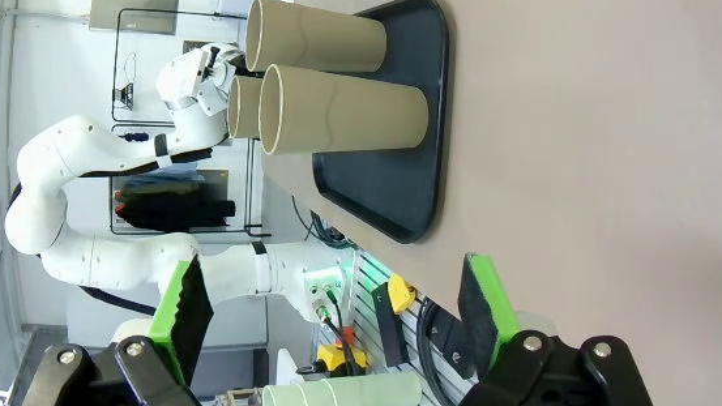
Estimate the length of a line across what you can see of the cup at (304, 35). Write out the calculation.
Physical size ~ 16.6 cm
Edges: (247, 35), (385, 35)
Size in the image = 385 - 247 = 138 px
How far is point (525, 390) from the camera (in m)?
0.083
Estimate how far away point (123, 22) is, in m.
3.931
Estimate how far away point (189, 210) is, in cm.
398.1
